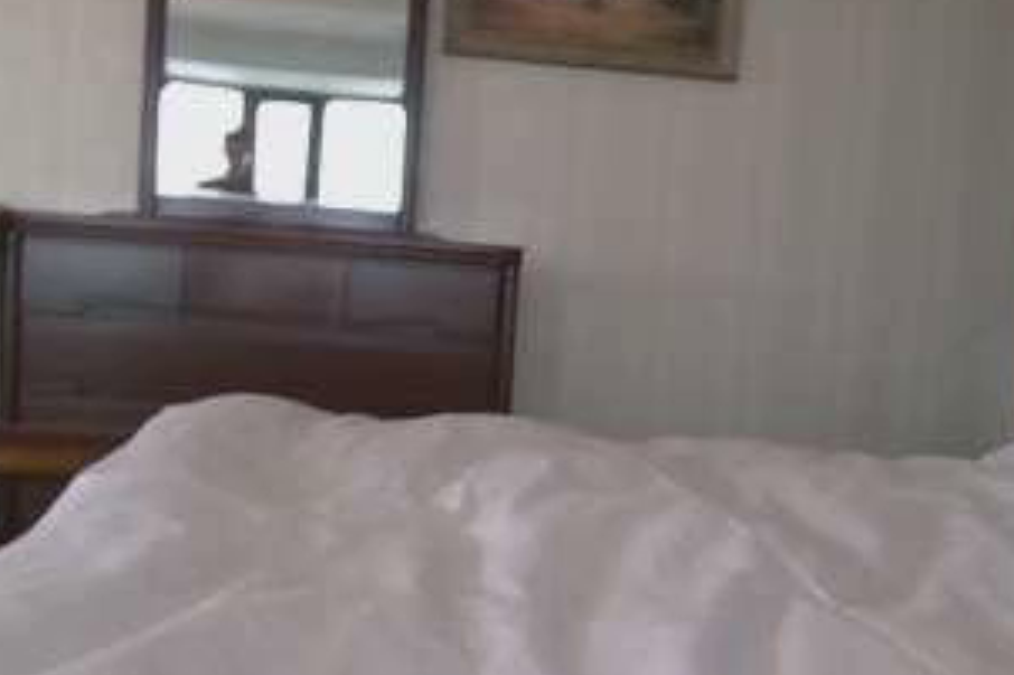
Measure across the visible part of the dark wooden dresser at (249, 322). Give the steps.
True size ~ 113.2 cm
Edge pixels: (1, 322), (512, 322)
Size in pixels = 512 - 1 = 511 px
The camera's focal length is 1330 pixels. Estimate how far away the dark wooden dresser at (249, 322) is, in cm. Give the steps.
Distance from the camera = focal length * true size / size in pixels = 1330 * 113.2 / 511 = 294.6 cm
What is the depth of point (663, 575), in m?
0.789
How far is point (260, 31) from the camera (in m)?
3.365
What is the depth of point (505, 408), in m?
3.127
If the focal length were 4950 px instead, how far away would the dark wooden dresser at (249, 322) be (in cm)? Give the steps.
Distance from the camera = focal length * true size / size in pixels = 4950 * 113.2 / 511 = 1096.6 cm
